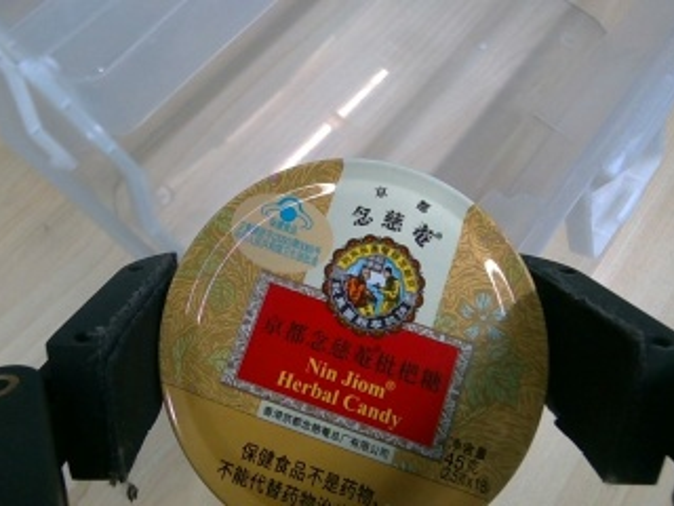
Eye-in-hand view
Question: Distance of the round gold candy tin @ (352, 338) from the lens?
[A] 78 mm
[B] 51 mm
[C] 33 mm
Answer: A

Question: The surface at (613, 393) is how far from the camera?
[A] 73 mm
[B] 112 mm
Answer: A

Question: Estimate how far from the lens the surface at (171, 365) is.
[A] 127 mm
[B] 76 mm
Answer: B

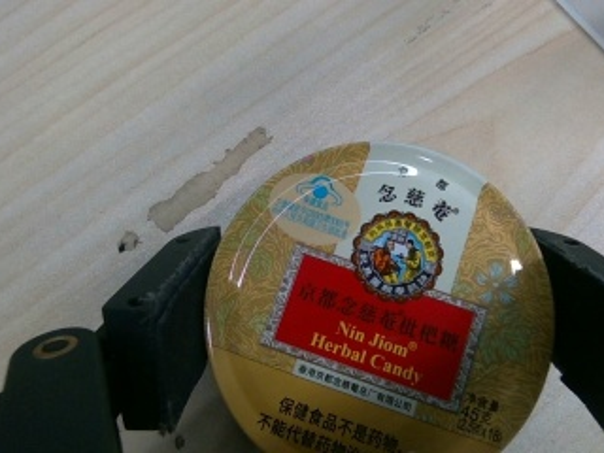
Question: Distance of the round gold candy tin @ (378, 299) from the lens?
[A] 18 mm
[B] 49 mm
[C] 29 mm
[D] 80 mm
Answer: D

Question: The surface at (291, 74) is how far from the camera?
[A] 69 mm
[B] 115 mm
Answer: B

Question: Estimate how far from the lens the surface at (459, 50) is.
[A] 112 mm
[B] 223 mm
[C] 158 mm
[D] 80 mm
Answer: A

